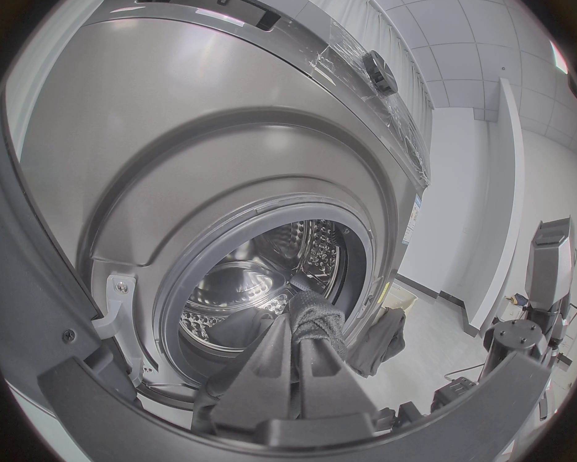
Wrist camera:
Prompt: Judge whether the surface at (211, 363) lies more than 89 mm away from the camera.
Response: yes

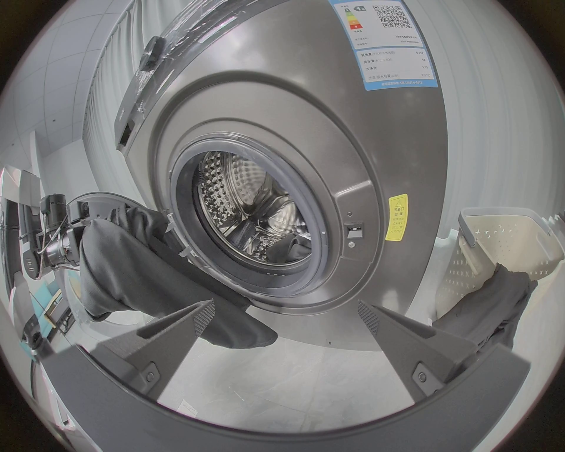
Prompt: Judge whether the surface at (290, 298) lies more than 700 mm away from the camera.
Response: no

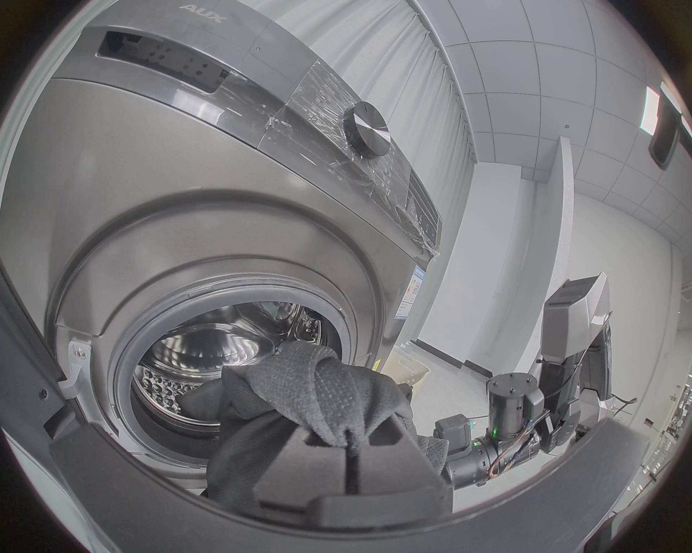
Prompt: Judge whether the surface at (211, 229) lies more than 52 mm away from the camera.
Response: yes

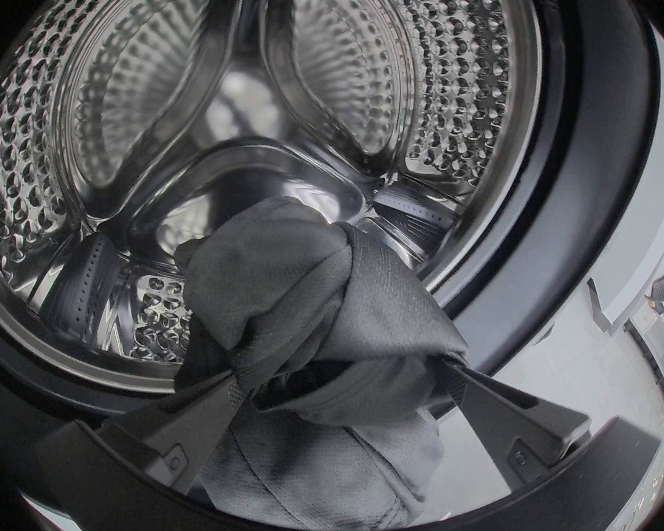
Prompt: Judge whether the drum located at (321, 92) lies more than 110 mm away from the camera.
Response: yes

